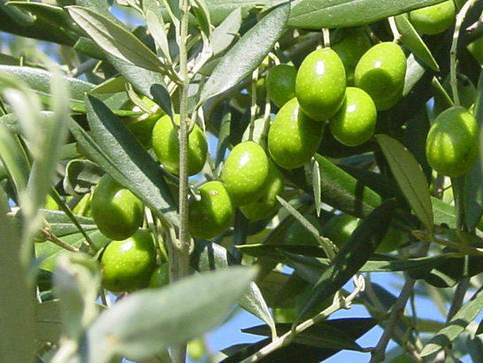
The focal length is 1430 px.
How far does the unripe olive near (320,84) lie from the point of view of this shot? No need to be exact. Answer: 39 centimeters
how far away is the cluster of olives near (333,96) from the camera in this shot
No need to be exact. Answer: 39 centimeters
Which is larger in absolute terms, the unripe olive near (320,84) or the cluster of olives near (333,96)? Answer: the cluster of olives
